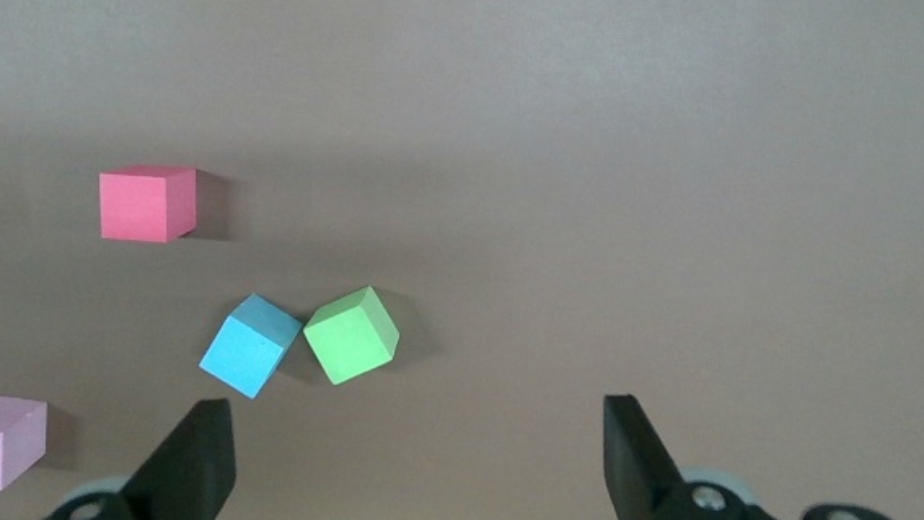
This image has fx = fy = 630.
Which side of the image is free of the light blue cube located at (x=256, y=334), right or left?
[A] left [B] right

B

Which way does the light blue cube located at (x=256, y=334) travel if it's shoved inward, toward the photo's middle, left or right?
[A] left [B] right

B

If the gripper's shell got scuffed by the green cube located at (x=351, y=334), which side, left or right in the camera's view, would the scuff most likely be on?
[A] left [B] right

A

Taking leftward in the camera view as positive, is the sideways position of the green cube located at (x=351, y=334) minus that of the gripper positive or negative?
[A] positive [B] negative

A

